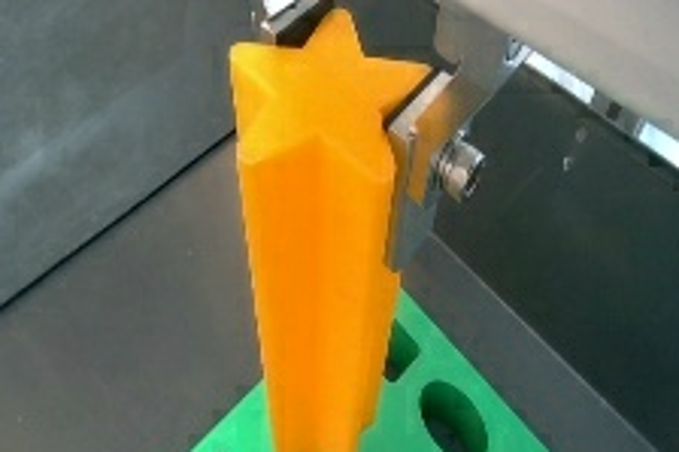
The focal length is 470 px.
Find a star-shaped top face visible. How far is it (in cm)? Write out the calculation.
Position in the image: (322, 89)
Edges: (234, 77), (403, 99)
Size in the image = sqrt((403 - 234)**2 + (99 - 77)**2) = 170 px
True size ~ 4.5 cm
Depth = focal length * true size / size in the image = 470 * 4.5 / 170 = 12.4 cm
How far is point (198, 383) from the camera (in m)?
0.421
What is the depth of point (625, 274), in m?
0.365
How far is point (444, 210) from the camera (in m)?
0.479
